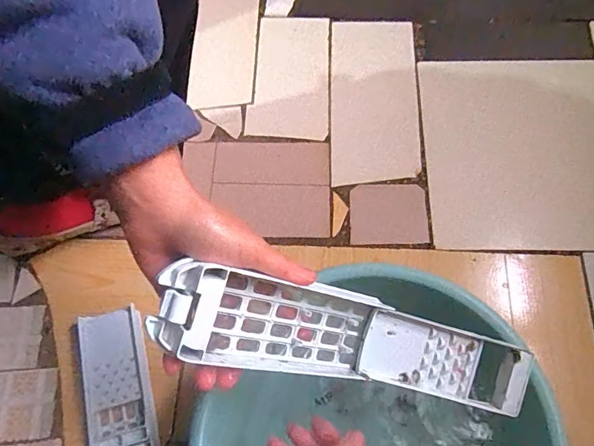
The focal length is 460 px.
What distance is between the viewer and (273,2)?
31.56 inches

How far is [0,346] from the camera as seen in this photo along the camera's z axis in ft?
1.865

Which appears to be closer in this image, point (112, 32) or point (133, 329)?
point (112, 32)

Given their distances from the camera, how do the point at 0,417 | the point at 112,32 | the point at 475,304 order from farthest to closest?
the point at 0,417 > the point at 475,304 > the point at 112,32

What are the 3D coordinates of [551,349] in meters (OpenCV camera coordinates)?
(0.312, 0.155, 0.544)

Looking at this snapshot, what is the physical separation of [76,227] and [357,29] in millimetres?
522

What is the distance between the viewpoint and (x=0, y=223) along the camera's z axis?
521 millimetres

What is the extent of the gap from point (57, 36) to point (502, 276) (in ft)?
1.752

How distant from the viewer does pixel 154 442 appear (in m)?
0.507

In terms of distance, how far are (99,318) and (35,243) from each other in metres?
0.118

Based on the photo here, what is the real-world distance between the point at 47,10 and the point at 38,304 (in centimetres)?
44.6

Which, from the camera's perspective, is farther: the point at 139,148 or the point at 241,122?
the point at 241,122

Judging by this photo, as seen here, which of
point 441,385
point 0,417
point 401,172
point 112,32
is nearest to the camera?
point 112,32

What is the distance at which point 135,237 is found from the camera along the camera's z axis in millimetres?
306

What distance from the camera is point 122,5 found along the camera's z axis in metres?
0.268

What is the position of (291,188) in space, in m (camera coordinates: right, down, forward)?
(-0.007, -0.048, 0.656)

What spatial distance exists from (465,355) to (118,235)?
0.463 m

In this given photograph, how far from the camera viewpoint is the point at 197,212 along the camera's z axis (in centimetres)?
29.5

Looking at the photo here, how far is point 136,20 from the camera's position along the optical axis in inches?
10.98

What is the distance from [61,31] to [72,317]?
42.1 cm

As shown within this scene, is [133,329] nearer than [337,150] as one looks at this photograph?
Yes

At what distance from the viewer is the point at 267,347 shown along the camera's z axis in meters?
0.344

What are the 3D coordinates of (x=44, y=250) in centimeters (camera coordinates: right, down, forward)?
(-32.1, 3.6, 61.0)
